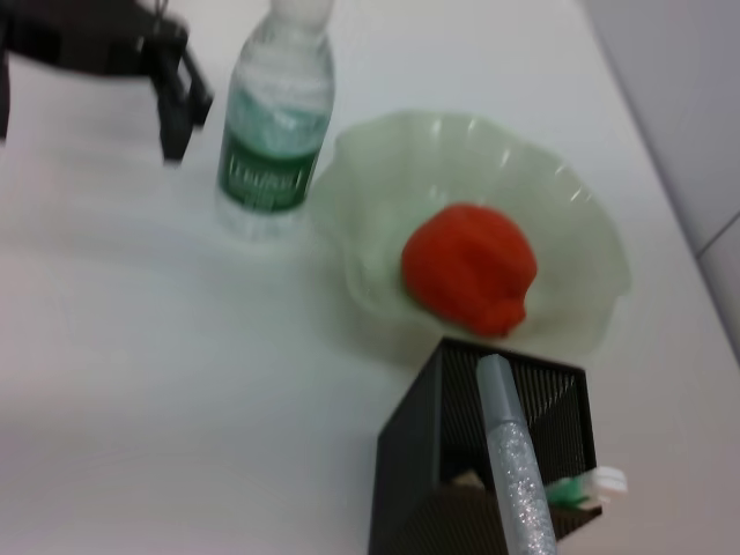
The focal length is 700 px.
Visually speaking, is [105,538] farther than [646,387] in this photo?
No

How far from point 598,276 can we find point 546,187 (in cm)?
8.7

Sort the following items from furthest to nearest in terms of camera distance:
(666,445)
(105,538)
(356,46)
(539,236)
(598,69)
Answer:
(598,69)
(356,46)
(539,236)
(666,445)
(105,538)

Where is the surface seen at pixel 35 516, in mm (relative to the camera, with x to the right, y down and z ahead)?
(-158, 109, 326)

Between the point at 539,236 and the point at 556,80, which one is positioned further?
the point at 556,80

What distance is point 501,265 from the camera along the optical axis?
1.426 feet

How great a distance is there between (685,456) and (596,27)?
1.734 feet

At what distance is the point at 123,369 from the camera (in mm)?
383

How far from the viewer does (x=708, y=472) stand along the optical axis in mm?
454

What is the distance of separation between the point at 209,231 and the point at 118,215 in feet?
0.187

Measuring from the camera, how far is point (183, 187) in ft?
1.575

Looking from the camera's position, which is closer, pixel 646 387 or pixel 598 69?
pixel 646 387

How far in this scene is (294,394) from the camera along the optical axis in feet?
1.322

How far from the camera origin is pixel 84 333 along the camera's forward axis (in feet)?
1.281

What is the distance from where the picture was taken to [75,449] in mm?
350

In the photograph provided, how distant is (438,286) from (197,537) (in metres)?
0.197

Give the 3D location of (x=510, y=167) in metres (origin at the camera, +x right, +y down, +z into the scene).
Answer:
(0.100, -0.085, 0.531)

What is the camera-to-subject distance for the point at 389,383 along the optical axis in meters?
0.426

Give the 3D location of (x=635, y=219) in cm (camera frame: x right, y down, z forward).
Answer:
(22.0, -5.1, 60.1)

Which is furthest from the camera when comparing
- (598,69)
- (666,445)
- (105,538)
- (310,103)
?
(598,69)

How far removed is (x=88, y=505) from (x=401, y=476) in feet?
0.489

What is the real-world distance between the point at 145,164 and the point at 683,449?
0.407 meters

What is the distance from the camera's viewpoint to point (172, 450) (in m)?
0.363
